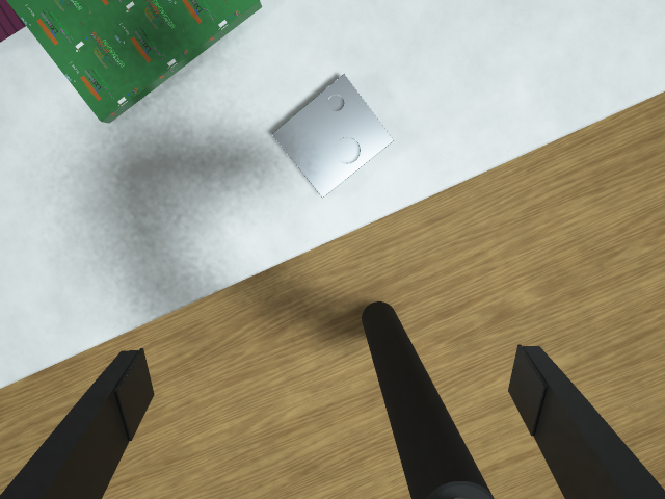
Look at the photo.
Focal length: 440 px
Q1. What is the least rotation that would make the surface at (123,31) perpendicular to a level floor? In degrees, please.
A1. 90

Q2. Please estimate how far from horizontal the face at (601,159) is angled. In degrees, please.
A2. 0

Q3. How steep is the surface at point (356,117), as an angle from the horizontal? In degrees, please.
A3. 0

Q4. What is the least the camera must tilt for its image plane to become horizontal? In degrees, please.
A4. 11

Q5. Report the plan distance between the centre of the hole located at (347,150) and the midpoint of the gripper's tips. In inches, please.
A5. 3

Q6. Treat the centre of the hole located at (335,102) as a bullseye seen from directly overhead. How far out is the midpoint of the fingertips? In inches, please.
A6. 4

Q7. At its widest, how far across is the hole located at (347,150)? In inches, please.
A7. 1

